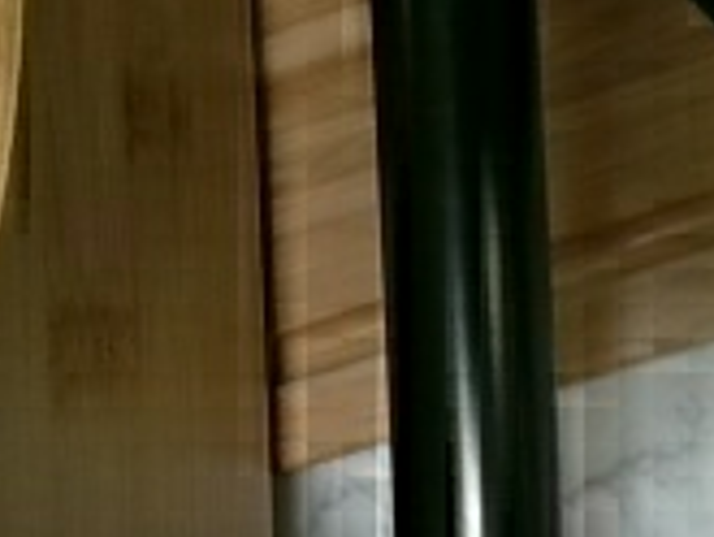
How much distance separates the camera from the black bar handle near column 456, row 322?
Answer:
The camera is 16.6 cm from the black bar handle near column 456, row 322.
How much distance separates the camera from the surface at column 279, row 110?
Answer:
The camera is 25.4 cm from the surface at column 279, row 110.
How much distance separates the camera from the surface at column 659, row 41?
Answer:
The camera is 23.6 cm from the surface at column 659, row 41.
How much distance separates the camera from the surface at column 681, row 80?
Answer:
The camera is 23.5 cm from the surface at column 681, row 80.
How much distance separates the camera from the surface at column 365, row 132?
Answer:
The camera is 24.9 cm from the surface at column 365, row 132.
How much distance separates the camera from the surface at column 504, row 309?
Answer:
The camera is 16.6 cm from the surface at column 504, row 309.
